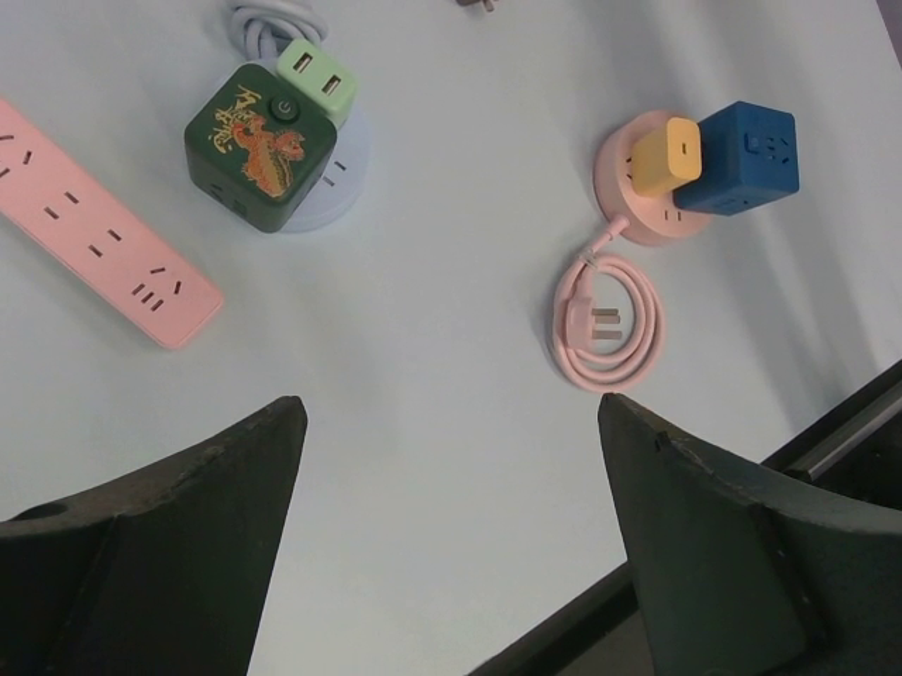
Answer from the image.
Q: Quick check: is the yellow plug @ (665, 165) more than 2 cm wide?
(A) Yes
(B) No
A: (A)
Q: which way does the light green plug @ (307, 69) need to move to get to the blue cube @ (750, 158)? left or right?
(A) right
(B) left
A: (A)
Q: Going by the image alone, is the blue cube @ (750, 158) on the right or the left of the dark green cube socket?
(A) right
(B) left
A: (A)
Q: With respect to the pink power strip @ (64, 210), what is the relative position of the blue cube @ (750, 158) along the camera's left/right, up/down and forward/back axes?
(A) 40.8 cm to the left, 5.6 cm down and 8.5 cm forward
(B) 40.8 cm to the left, 5.6 cm up and 8.5 cm forward
(C) 40.8 cm to the right, 5.6 cm down and 8.5 cm forward
(D) 40.8 cm to the right, 5.6 cm up and 8.5 cm forward
A: (D)
Q: Which way must the light green plug @ (307, 69) move to reach the yellow plug @ (665, 165), left or right?
(A) left
(B) right
A: (B)
